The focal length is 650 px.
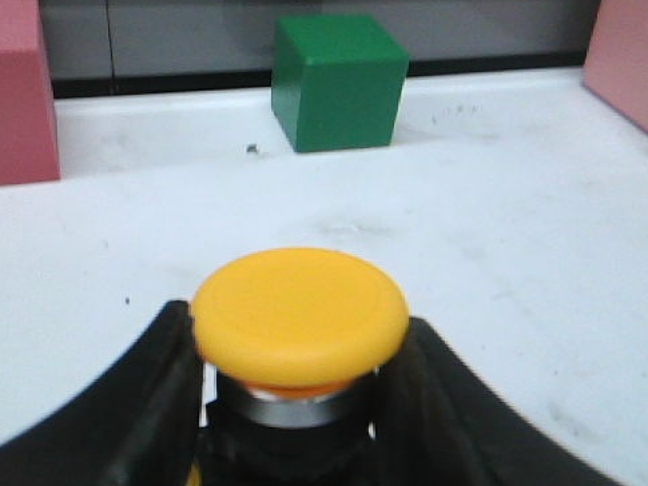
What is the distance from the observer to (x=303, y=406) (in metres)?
0.103

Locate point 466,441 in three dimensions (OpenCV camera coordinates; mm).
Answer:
(17, 23, 80)

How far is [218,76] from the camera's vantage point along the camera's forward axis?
1.113ft

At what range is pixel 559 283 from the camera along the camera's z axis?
0.837 ft

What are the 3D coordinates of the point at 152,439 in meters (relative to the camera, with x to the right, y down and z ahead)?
(-0.021, 0.024, 0.082)

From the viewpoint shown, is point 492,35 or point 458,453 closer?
point 458,453

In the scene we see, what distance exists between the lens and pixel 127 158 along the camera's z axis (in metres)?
0.284

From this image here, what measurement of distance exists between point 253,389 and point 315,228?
0.162 meters

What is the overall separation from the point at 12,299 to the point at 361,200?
14.0cm

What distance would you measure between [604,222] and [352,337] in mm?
221

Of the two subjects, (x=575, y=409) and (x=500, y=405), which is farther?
(x=575, y=409)

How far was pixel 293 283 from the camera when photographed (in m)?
0.115

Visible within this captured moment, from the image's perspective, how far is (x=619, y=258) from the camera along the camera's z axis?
0.271 metres

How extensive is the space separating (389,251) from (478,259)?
35 millimetres

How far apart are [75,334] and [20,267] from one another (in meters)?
0.039

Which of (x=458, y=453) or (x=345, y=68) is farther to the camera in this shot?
(x=345, y=68)

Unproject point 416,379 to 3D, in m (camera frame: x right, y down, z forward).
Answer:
(0.013, 0.020, 0.098)

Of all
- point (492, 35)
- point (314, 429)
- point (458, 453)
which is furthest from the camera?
point (492, 35)

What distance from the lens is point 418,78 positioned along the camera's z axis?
381mm

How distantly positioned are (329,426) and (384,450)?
0.012 meters

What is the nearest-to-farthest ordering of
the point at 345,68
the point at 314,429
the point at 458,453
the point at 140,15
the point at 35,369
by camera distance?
the point at 458,453 < the point at 314,429 < the point at 35,369 < the point at 345,68 < the point at 140,15

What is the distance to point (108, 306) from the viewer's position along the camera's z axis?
0.716ft

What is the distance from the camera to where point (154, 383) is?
0.291 feet
